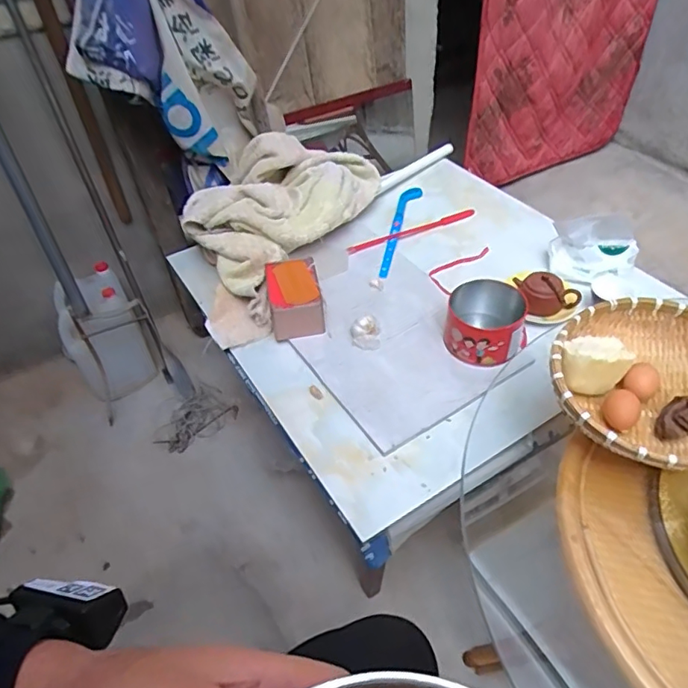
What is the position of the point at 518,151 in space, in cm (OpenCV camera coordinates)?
(68.3, -75.3, 206.8)

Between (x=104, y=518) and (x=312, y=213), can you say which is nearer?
(x=312, y=213)

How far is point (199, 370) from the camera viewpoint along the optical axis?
5.215 ft

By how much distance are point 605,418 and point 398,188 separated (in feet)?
2.780

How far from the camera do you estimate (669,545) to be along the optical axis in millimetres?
594

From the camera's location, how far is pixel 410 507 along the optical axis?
0.752 metres

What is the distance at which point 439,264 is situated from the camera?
3.694 feet

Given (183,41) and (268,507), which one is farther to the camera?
(268,507)

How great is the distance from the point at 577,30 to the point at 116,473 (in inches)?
82.74

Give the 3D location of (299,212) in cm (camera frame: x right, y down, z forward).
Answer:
(-9.6, -28.6, 114.9)

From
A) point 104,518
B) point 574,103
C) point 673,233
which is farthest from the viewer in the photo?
point 574,103

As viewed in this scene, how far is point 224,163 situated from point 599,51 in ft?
5.288

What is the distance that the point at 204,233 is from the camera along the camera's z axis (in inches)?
42.43

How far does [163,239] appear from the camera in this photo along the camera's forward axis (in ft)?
4.731

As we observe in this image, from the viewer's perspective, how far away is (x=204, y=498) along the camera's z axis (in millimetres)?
1334

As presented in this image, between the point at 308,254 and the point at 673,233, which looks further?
the point at 673,233

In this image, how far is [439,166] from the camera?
143.7cm

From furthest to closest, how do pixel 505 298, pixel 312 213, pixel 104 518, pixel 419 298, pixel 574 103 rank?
pixel 574 103 > pixel 104 518 > pixel 312 213 > pixel 419 298 > pixel 505 298

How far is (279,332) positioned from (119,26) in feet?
2.248

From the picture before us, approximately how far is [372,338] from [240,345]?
0.246 metres

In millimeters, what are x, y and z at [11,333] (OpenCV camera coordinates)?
(-1003, -33, 1597)

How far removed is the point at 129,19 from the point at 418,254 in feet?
2.433

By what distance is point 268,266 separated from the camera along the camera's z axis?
3.318ft
